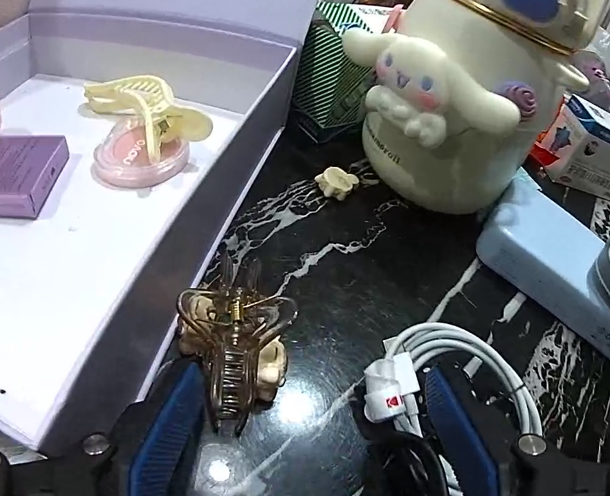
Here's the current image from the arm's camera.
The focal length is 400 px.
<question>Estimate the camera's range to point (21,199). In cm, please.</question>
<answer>15 cm</answer>
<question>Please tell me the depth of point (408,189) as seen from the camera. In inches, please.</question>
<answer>8 in</answer>
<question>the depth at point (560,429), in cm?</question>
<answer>15 cm</answer>
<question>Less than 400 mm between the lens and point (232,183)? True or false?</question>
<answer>true</answer>
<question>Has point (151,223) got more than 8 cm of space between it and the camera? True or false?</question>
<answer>true</answer>
